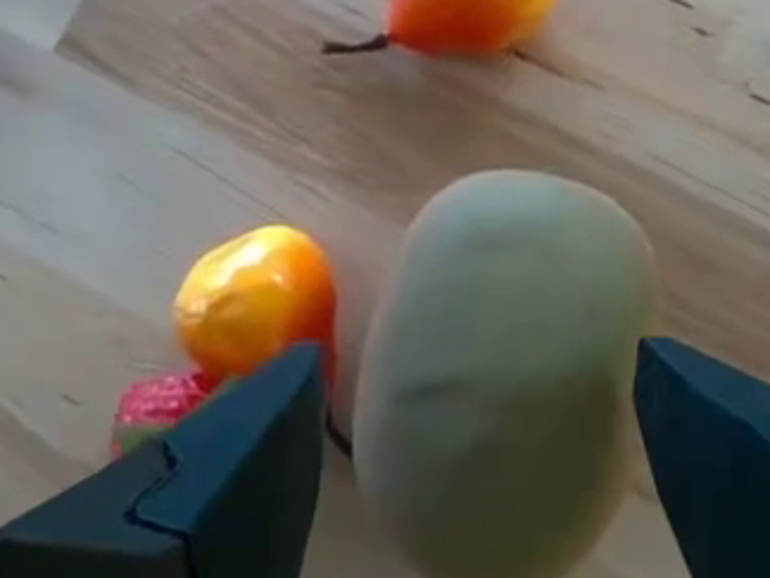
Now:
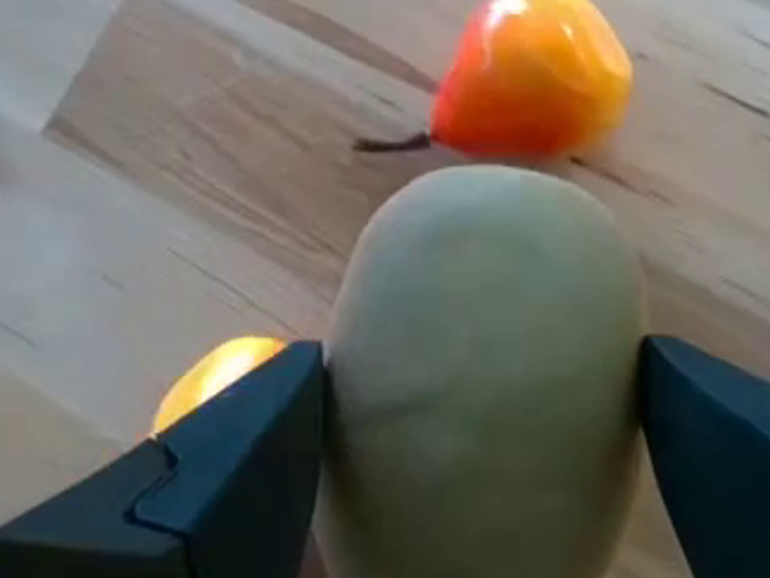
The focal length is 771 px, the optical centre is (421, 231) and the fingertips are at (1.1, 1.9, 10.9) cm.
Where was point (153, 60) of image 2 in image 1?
out of view
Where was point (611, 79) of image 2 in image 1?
out of view
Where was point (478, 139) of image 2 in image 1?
[429, 38]
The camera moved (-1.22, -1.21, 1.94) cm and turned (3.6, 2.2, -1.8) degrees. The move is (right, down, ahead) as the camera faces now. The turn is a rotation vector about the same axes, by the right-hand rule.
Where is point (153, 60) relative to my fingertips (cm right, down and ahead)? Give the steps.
Match in image 1: out of view, so can't triangulate
Estimated depth ~ 13.9 cm
Right of the camera = (x - centre x) * depth / focal length = (153 - 421) * 13.9 / 771 = -4.8 cm
Down from the camera = (y - centre y) * depth / focal length = (60 - 231) * 13.9 / 771 = -3.1 cm
Offset = (right, down, depth) - fingertips = (-4.8, -3.1, 13.9) - (1.1, 1.9, 10.9) = (-5.9, -5.0, 3.0) cm
If I closed now, would that point be between the fingertips? no
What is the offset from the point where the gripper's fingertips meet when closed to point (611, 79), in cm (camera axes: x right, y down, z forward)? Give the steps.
Match in image 1: out of view, so can't triangulate
Estimated depth ~ 12.0 cm
Right of the camera = (x - centre x) * depth / focal length = (611 - 421) * 12.0 / 771 = 3.0 cm
Down from the camera = (y - centre y) * depth / focal length = (79 - 231) * 12.0 / 771 = -2.4 cm
Offset = (right, down, depth) - fingertips = (3.0, -2.4, 12.0) - (1.1, 1.9, 10.9) = (1.9, -4.3, 1.1) cm
If I closed now, would that point be between the fingertips? no
